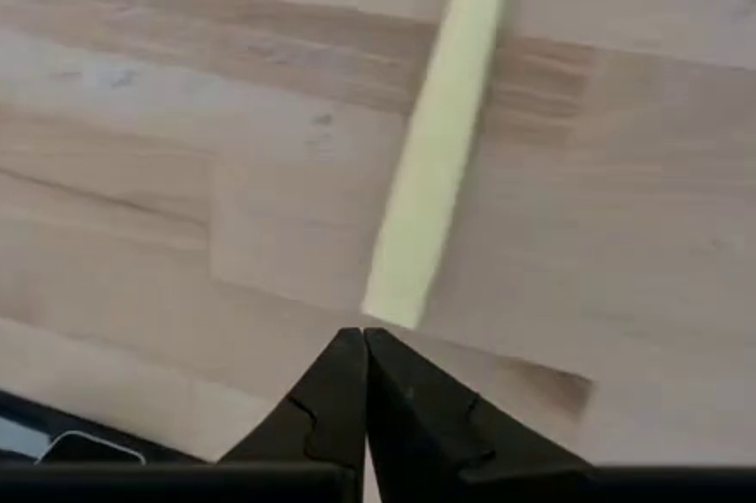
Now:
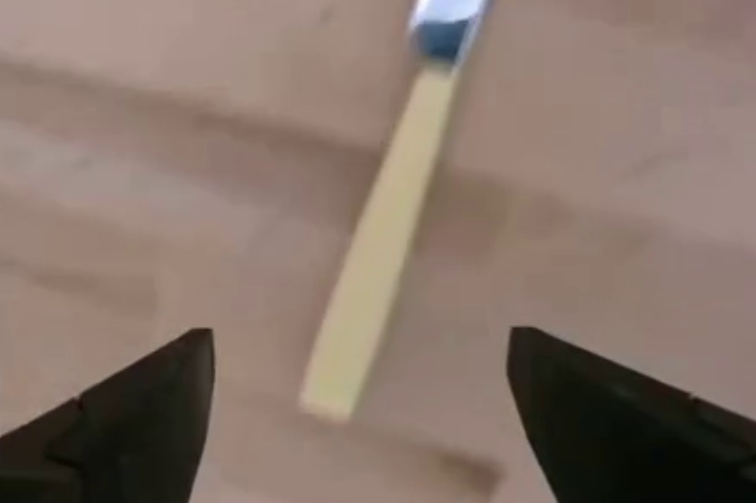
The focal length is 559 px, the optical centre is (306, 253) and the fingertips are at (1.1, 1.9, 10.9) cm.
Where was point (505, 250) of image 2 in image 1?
[590, 131]
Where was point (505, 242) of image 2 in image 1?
[589, 121]
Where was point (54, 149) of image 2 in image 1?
[97, 63]
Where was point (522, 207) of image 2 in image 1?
[607, 77]
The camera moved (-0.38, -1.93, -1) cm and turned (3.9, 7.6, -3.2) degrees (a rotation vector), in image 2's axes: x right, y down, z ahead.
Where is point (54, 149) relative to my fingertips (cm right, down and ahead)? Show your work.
Match in image 1: (97, 63)
Lens distortion: small
Without the rotation = (97, 63) rotated by (-3.9, -7.6, 3.2) degrees = (24, 81)
Shift in y = 81 - 149 = -68 px
Pixels from centre = 81 - 253 = -172 px
Depth = (focal length · move down - pixels from centre · move ahead) / shift = (559 · (-1.93) - (-172) · (-1)) / (-68) = (-1078.87 - 172) / (-68) = -1250.87 / (-68) = 18.4 cm
Right of the camera = (x - centre x) · depth / focal length = (54 - 306) · 18.4 / 559 = -8.3 cm
Down from the camera = (y - centre y) · depth / focal length = (149 - 253) · 18.4 / 559 = -3.4 cm
Offset = (right, down, depth) - fingertips = (-8.3, -3.4, 18.4) - (1.1, 1.9, 10.9) = (-9.4, -5.3, 7.5) cm
Would closing now pinch that exact spot? no
